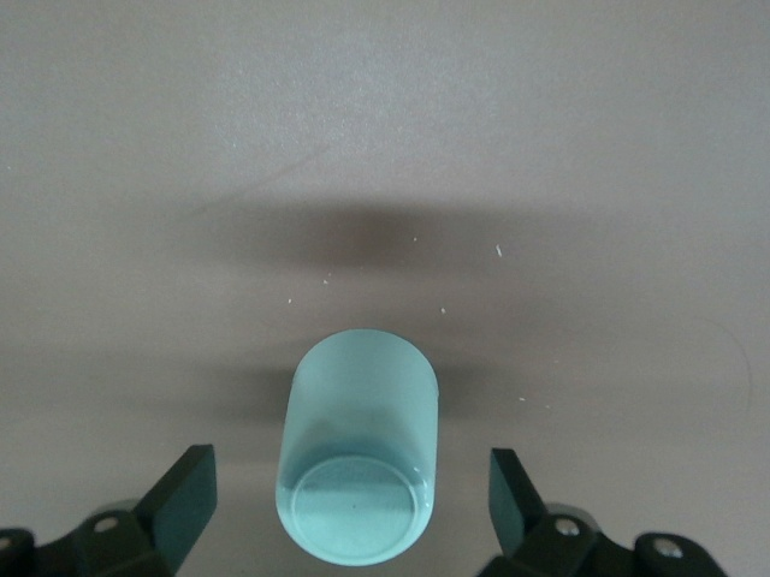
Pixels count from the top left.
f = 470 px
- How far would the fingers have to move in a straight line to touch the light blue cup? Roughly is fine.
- 8 mm
